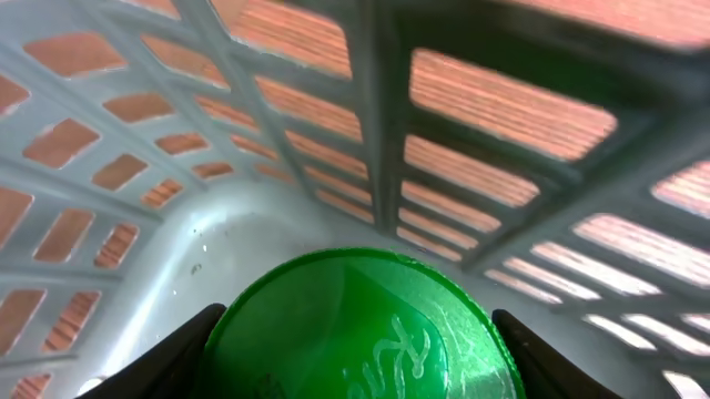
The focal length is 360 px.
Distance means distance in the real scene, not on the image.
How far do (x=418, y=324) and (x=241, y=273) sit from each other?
0.397 feet

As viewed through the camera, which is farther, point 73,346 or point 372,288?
point 73,346

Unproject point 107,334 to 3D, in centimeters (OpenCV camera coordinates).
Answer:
(-11.3, 6.1, 16.2)

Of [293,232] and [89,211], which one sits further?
[293,232]

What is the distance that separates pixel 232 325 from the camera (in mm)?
68

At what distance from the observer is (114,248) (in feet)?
0.49

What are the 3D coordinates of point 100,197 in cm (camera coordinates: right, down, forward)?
(-9.6, -0.1, 13.4)

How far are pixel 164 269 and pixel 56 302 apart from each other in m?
0.04

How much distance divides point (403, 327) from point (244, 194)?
0.12m

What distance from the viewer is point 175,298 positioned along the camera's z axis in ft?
0.56

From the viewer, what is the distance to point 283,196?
170mm

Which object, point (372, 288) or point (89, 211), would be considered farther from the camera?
point (89, 211)

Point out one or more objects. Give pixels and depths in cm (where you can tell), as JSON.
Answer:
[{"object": "green lid", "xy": [355, 326], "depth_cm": 6.8}, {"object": "grey plastic basket", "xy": [377, 132]}]

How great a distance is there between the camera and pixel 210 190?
0.17 meters

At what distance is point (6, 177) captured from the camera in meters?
0.10

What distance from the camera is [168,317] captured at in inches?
6.65

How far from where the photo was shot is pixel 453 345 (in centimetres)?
6.7

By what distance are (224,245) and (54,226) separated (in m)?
0.07
